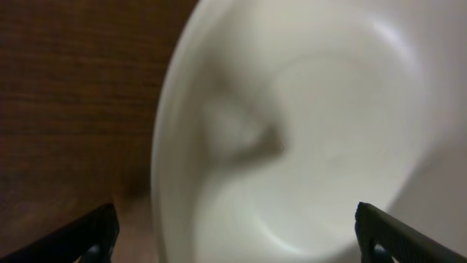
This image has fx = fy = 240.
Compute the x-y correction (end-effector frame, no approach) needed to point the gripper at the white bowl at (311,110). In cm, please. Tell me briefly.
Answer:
Just 4.7 cm right and 2.4 cm up.
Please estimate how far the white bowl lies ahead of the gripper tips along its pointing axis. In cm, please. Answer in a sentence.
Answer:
I'd say 6.0 cm.
